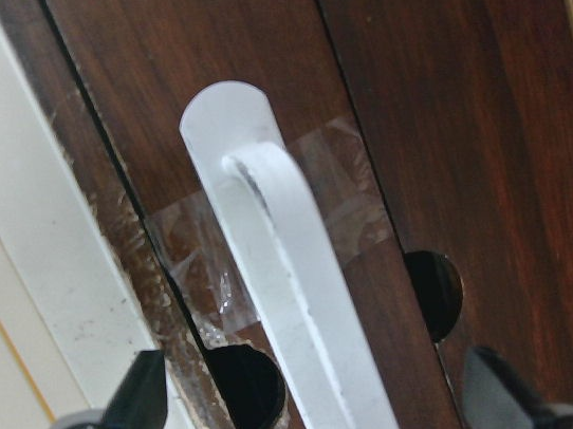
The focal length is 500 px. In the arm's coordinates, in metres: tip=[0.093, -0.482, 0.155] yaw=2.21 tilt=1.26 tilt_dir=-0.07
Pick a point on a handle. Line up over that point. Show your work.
Handle: pixel (256, 188)
Going straight down, the gripper lands at: (316, 344)
Gap right in the image ≈ -0.034 m
Gap up in the image ≈ 0.045 m
Image right, in the arm's axes = (cos(yaw), sin(yaw)) = (cos(2.21), sin(2.21)) = (-0.597, 0.803)
Image up, in the arm's axes = (-sin(yaw), cos(yaw)) = (-0.803, -0.597)
Move = gap right * image right + gap up * image up = -0.034 * (-0.597, 0.803) + 0.045 * (-0.803, -0.597) = (-0.016, -0.054) m
Goal = tip + move = (0.093, -0.482) + (-0.016, -0.054) = (0.077, -0.536) m
Distance to move = sqrt((-0.016)^2 + (-0.054)^2) = 0.056 m
Lined up to begin with (within 0.02 m)? 0.056 >= 0.02, so no
